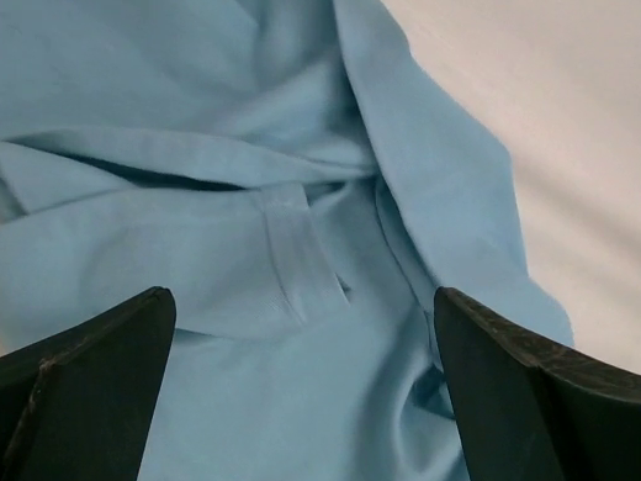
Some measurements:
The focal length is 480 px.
Q: How much is the distance from the spot at 293,77 to the spot at 264,374 (inches)?
A: Around 8.4 in.
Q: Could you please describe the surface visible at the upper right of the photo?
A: A plain, pale off-white surface
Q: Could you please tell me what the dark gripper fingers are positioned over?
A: Crumpled blue fabric
Q: Give me the range from the camera to the spot at 293,77. Give it in inches.
A: Around 13.1 in.
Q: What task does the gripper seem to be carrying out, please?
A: Handling or folding a piece of clothing
Q: I want to know how far the spot at 79,445 is from the camera. Give it in inches.
A: Around 3.6 in.
